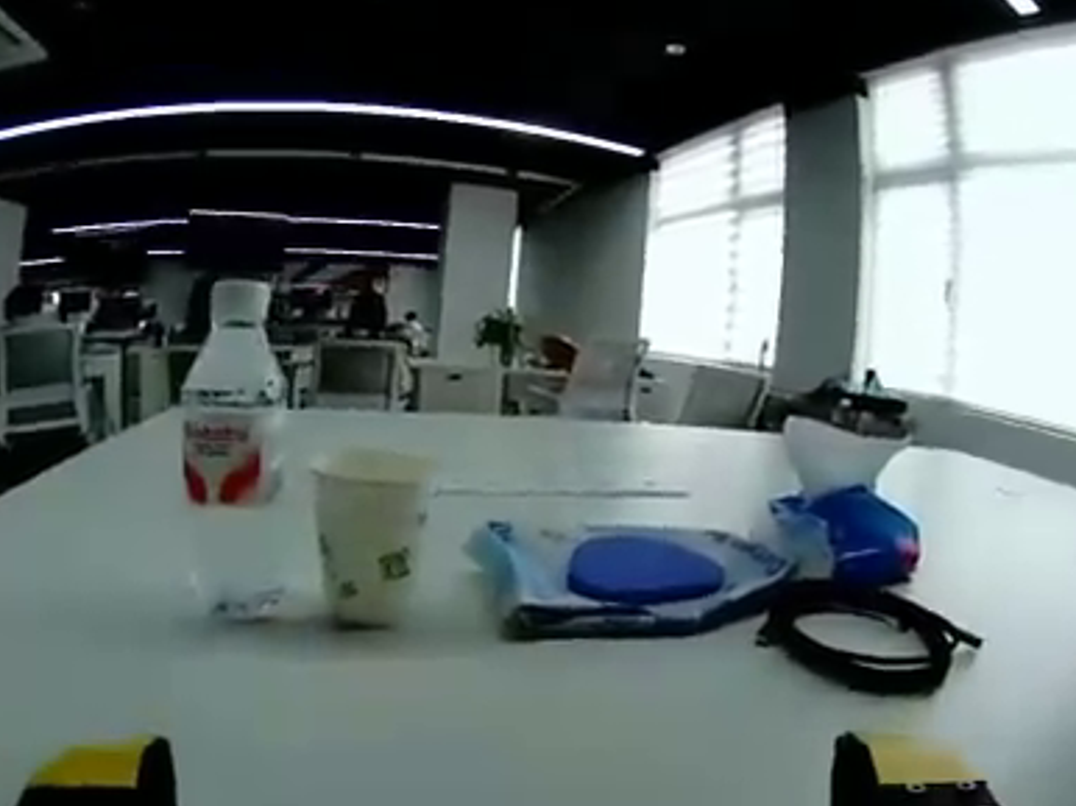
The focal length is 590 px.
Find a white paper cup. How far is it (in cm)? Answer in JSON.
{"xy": [369, 489], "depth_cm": 28.0}
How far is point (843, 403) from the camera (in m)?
2.293
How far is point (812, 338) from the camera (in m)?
2.905
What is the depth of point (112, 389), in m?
2.734
